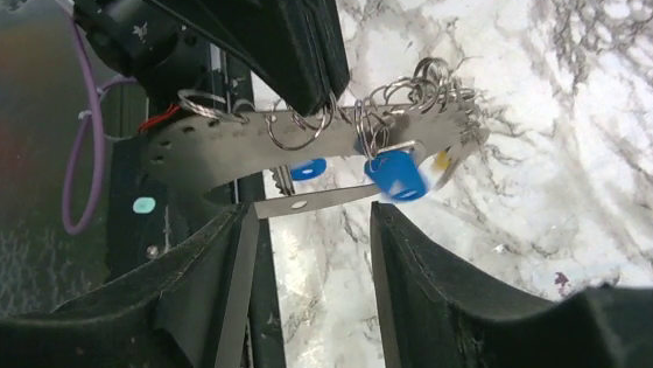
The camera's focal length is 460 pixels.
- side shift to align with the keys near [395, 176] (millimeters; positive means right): +32
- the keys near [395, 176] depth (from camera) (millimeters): 178
